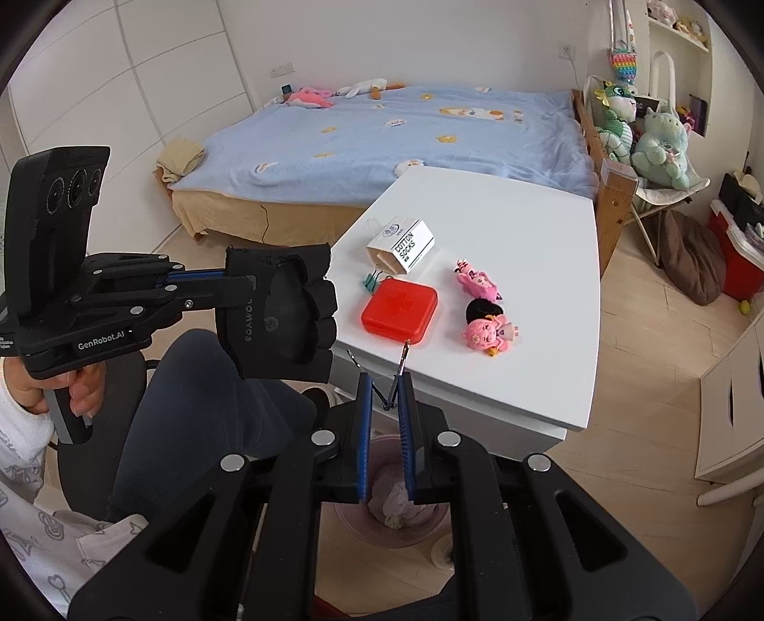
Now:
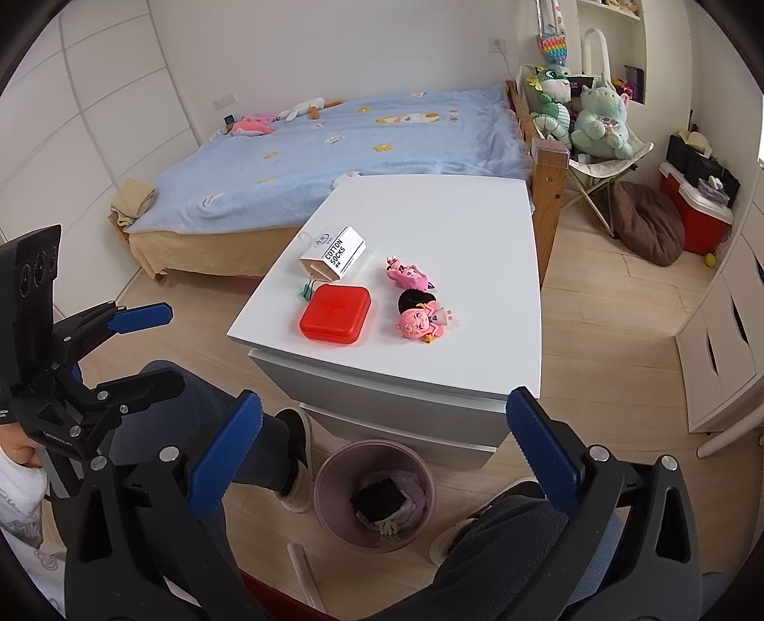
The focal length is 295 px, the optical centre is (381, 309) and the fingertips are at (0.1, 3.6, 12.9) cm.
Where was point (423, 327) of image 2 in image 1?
[489, 340]
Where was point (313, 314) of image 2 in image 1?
[377, 308]
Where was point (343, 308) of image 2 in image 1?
[409, 307]
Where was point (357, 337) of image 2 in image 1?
[421, 338]
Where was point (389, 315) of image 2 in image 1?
[453, 320]
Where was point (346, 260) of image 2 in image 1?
[415, 255]
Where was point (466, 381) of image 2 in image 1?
[523, 401]
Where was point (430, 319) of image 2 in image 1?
[498, 333]
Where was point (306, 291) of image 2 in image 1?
[369, 281]
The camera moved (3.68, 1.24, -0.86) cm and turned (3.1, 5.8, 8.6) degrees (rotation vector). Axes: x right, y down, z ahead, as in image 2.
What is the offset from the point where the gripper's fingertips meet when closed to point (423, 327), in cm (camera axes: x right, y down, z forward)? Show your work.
Same point in image 1: (489, 340)
Lens distortion: too large to triangulate
Depth by eye ≈ 26.1 cm
Right of the camera = (x - centre x) * depth / focal length = (423 - 381) * 26.1 / 295 = 3.7 cm
Down from the camera = (y - centre y) * depth / focal length = (327 - 309) * 26.1 / 295 = 1.6 cm
Offset = (right, down, depth) - fingertips = (3.7, 1.6, 26.1) - (0.1, 3.6, 12.9) = (3.6, -2.0, 13.2) cm
If I closed now, would that point be between the fingertips? no
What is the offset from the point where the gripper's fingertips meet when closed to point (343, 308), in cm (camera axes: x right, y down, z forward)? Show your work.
Same point in image 1: (409, 307)
Lens distortion: small
Without the rotation = (409, 307) rotated by (-3.1, -5.8, -8.6) degrees = (380, 321)
Disparity in x = 380 - 343 = 37 px
Pixels from centre = 380 - 381 = -1 px
Depth = (focal length * move right - pixels from centre * move ahead) / disparity = (295 * 3.68 - (-1) * (-0.86)) / 37 = (1085.6 - 0.86) / 37 = 1084.74 / 37 = 29.3 cm
Right of the camera = (x - centre x) * depth / focal length = (343 - 381) * 29.3 / 295 = -3.8 cm
Down from the camera = (y - centre y) * depth / focal length = (308 - 309) * 29.3 / 295 = -0.1 cm
Offset = (right, down, depth) - fingertips = (-3.8, -0.1, 29.3) - (0.1, 3.6, 12.9) = (-3.9, -3.7, 16.4) cm
If I closed now, would that point be between the fingertips? no
